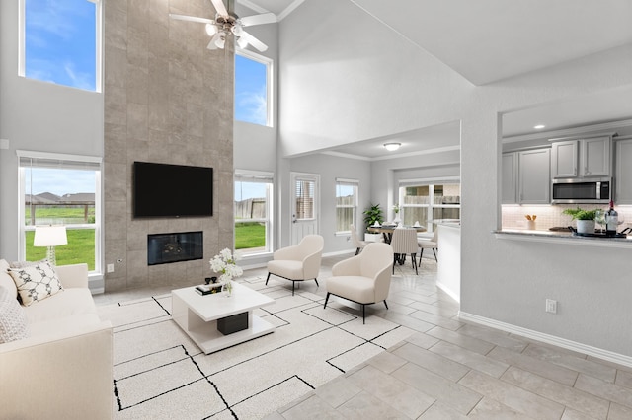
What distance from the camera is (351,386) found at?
2.26 meters

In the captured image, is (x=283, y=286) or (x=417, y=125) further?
(x=283, y=286)

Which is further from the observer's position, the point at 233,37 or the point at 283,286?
the point at 233,37

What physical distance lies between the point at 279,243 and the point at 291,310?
9.77 feet

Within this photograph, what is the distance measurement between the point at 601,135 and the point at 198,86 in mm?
6936

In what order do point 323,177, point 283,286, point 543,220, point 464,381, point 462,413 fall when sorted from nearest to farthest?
point 462,413 < point 464,381 < point 283,286 < point 543,220 < point 323,177

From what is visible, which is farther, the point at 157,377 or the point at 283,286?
the point at 283,286

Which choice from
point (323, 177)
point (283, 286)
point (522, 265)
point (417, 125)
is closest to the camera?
point (522, 265)

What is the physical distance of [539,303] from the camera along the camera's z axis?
3043mm

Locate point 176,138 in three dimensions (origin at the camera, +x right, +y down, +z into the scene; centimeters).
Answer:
(-245, -125, 532)

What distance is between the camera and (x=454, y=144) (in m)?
6.88

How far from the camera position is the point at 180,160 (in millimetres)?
5371

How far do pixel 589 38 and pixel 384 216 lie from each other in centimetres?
646

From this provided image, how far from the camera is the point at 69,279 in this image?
3459mm

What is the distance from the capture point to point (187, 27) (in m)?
5.38

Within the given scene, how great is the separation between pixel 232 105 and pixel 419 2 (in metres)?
4.71

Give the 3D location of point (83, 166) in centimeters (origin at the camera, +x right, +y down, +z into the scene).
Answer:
(-346, -65, 452)

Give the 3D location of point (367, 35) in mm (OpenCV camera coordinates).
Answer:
(801, -2707, 4688)

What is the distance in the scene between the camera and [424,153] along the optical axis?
7703 mm

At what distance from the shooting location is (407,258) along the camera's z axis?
7828mm

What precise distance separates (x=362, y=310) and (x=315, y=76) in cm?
426

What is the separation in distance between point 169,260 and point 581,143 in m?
7.41

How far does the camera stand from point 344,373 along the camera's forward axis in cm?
245
